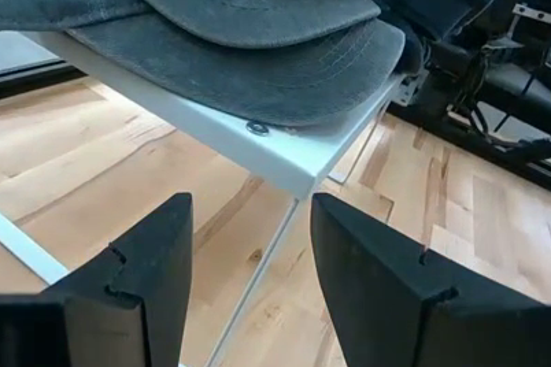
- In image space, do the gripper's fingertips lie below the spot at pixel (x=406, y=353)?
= no
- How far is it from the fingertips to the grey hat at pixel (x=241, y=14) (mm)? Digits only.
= 101
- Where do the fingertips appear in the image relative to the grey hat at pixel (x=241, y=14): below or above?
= below
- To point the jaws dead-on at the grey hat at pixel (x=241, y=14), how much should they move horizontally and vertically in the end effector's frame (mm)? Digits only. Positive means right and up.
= 1, 39
